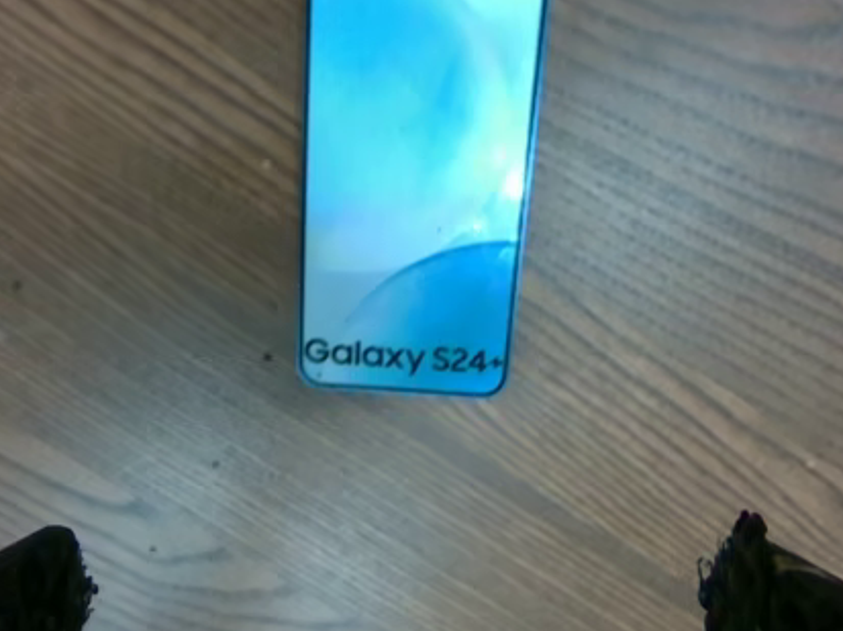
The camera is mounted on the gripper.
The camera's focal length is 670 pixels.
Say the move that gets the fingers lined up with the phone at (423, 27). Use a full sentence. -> To line the gripper up with the phone at (423, 27), it should move 5mm right and 67mm up.
